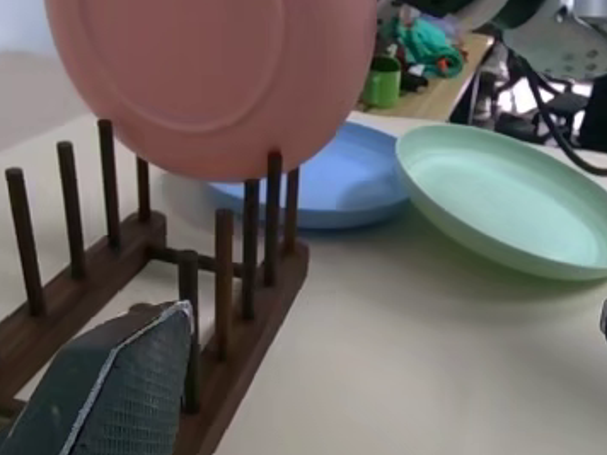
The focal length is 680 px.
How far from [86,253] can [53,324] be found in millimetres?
60

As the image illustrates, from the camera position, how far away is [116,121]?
0.359 meters

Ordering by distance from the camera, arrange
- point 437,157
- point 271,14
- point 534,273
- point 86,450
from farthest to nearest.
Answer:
point 437,157 > point 534,273 > point 271,14 > point 86,450

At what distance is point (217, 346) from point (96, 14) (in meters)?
0.165

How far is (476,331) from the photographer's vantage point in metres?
0.374

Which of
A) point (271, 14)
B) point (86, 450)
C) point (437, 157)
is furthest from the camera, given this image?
point (437, 157)

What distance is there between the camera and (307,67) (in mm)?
314

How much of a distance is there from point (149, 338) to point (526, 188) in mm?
510

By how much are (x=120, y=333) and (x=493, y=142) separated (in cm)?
54.1

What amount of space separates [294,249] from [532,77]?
186mm

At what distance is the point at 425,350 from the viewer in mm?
353

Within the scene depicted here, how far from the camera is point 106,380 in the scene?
0.073m

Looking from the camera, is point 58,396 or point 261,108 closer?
point 58,396

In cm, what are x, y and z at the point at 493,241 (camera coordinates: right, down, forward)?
(11.3, 0.9, 39.9)

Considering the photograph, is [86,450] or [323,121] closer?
[86,450]

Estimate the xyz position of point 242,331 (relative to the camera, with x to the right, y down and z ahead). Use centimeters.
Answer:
(-2.9, 5.2, 33.7)

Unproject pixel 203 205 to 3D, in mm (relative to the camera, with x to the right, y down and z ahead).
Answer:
(-69, -15, 483)

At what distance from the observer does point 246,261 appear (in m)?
0.348

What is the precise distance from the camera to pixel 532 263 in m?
0.399

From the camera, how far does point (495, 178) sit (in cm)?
56.2

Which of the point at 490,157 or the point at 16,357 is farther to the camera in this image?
the point at 490,157

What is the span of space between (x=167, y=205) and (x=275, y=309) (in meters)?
0.154

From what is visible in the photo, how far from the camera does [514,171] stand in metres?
0.564
